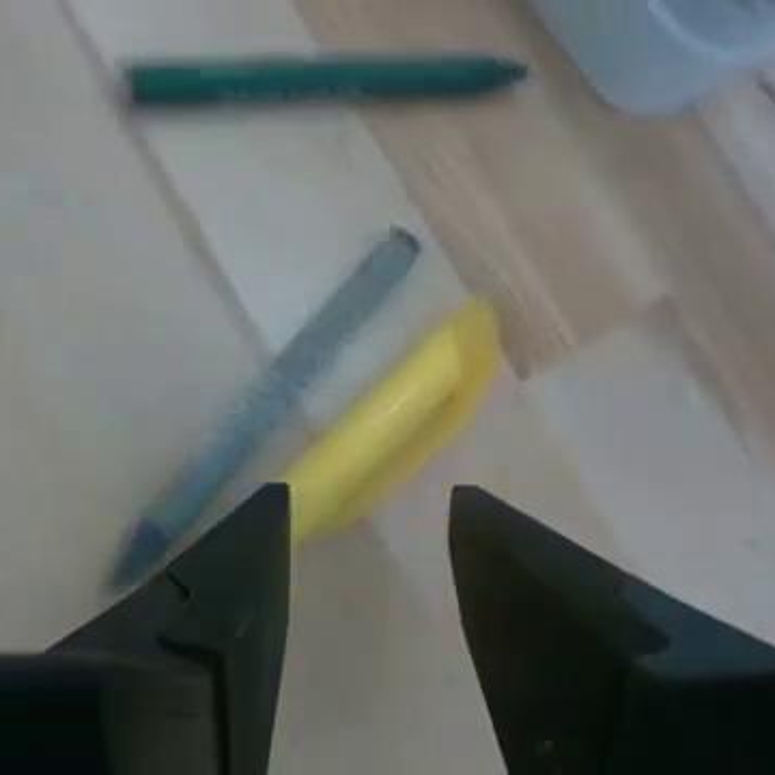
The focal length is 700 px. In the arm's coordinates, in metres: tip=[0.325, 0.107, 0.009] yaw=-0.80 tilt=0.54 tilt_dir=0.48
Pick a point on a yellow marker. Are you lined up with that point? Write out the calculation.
Yellow marker: at (390, 420)
Spot straight below the gripper: (345, 510)
Gap right in the picture ≈ 0.009 m
Gap up in the picture ≈ 0.016 m
Picture right, in the arm's axes = (cos(yaw), sin(yaw)) = (cos(-0.80), sin(-0.80)) = (0.697, -0.717)
Picture up, in the arm's axes = (-sin(yaw), cos(yaw)) = (0.717, 0.697)
Move = gap right · picture right + gap up · picture up = 0.009 · (0.697, -0.717) + 0.016 · (0.717, 0.697) = (0.018, 0.005) m
Goal = tip + move = (0.325, 0.107) + (0.018, 0.005) = (0.343, 0.112) m
Length of the move = √(0.018² + 0.005²) = 0.019 m
Lined up (within 0.02 m)? 0.019 < 0.02, so yes
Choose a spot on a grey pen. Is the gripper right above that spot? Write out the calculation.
Grey pen: at (272, 410)
Spot straight below the gripper: (345, 510)
Gap right in the picture ≈ -0.012 m
Gap up in the picture ≈ 0.019 m
Picture right, in the arm's axes = (cos(yaw), sin(yaw)) = (cos(-0.80), sin(-0.80)) = (0.697, -0.717)
Picture up, in the arm's axes = (-sin(yaw), cos(yaw)) = (0.717, 0.697)
Move = gap right · picture right + gap up · picture up = -0.012 · (0.697, -0.717) + 0.019 · (0.717, 0.697) = (0.005, 0.022) m
Goal = tip + move = (0.325, 0.107) + (0.005, 0.022) = (0.330, 0.129) m
Length of the move = √(0.005² + 0.022²) = 0.023 m
Lined up (within 0.02 m)? 0.023 ≥ 0.02, so no
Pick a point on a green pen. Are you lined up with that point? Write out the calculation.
Green pen: at (328, 80)
Spot straight below the gripper: (345, 510)
Gap right in the picture ≈ -0.002 m
Gap up in the picture ≈ 0.090 m
Picture right, in the arm's axes = (cos(yaw), sin(yaw)) = (cos(-0.80), sin(-0.80)) = (0.697, -0.717)
Picture up, in the arm's axes = (-sin(yaw), cos(yaw)) = (0.717, 0.697)
Move = gap right · picture right + gap up · picture up = -0.002 · (0.697, -0.717) + 0.090 · (0.717, 0.697) = (0.063, 0.064) m
Goal = tip + move = (0.325, 0.107) + (0.063, 0.064) = (0.388, 0.171) m
Length of the move = √(0.063² + 0.064²) = 0.090 m
Lined up (within 0.02 m)? 0.090 ≥ 0.02, so no
